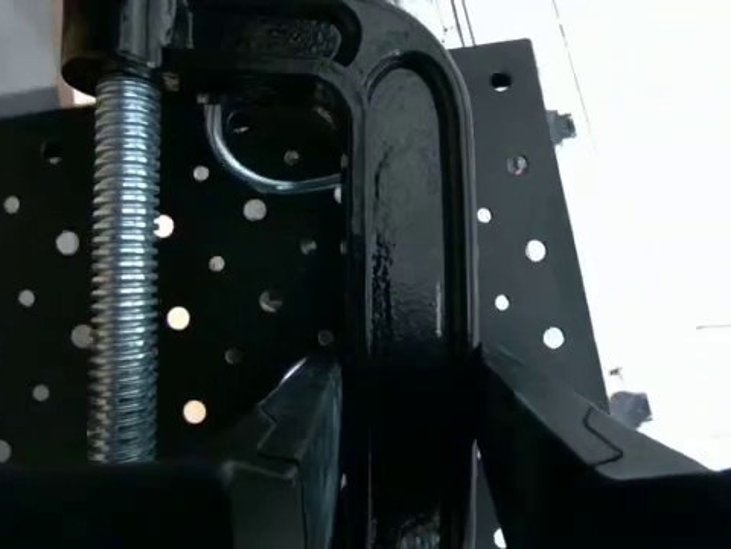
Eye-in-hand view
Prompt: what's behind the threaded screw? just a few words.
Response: a black panel with holes

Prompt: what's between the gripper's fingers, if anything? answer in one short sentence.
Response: the frame of a black c-clamp is between the fingers.

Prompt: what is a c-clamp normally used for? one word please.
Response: clamping

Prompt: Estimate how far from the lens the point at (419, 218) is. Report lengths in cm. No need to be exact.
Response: 10 cm or so.

